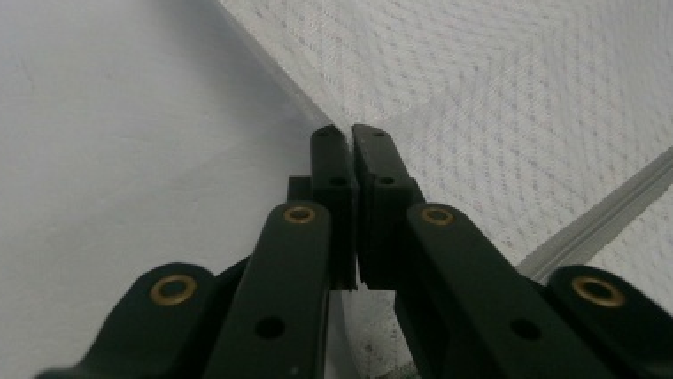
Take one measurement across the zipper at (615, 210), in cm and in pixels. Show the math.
True span ≈ 1.2 cm
Edges: (604, 196), (626, 224)
Span in the image = sqrt((626 - 604)^2 + (224 - 196)^2) = 36 px
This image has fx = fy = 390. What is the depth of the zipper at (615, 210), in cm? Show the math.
Distance from the camera = focal length * true span / span in the image = 390 * 1.2 / 36 = 13.0 cm
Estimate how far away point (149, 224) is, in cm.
10.3
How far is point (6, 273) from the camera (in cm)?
9.3
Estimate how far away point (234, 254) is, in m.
0.106
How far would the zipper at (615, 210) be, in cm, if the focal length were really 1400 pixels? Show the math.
Distance from the camera = focal length * true span / span in the image = 1400 * 1.2 / 36 = 46.7 cm
